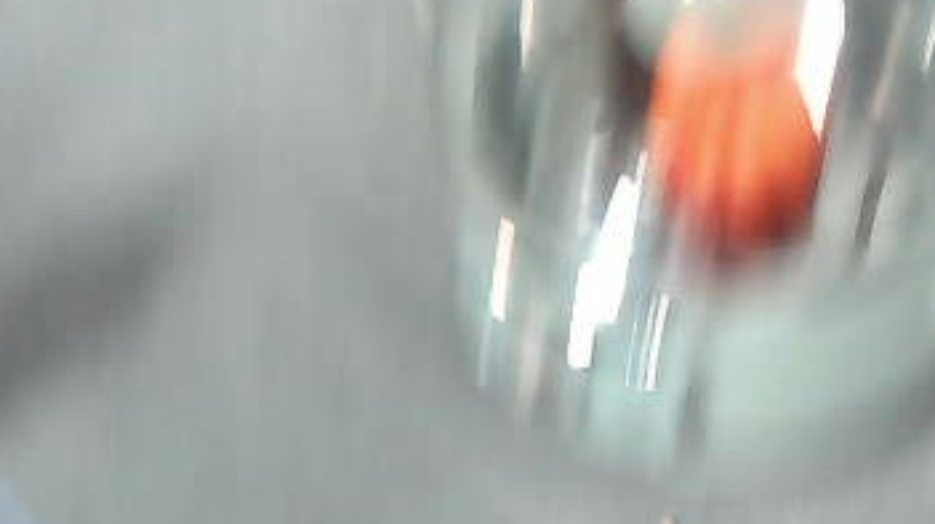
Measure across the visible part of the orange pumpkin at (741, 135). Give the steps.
Actual span ≈ 7.1 cm
Opposite edges: (653, 154), (815, 121)
Span in pixels = √((815 - 653)² + (154 - 121)²) = 165 px
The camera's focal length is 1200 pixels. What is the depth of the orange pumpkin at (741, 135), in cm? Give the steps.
Distance = focal length × actual span / span in pixels = 1200 × 7.1 / 165 = 51.6 cm
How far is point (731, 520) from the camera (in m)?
0.52
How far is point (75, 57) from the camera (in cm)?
70.2
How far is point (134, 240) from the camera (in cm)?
63.0
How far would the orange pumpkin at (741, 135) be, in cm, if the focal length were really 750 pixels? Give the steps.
Distance = focal length × actual span / span in pixels = 750 × 7.1 / 165 = 32.3 cm
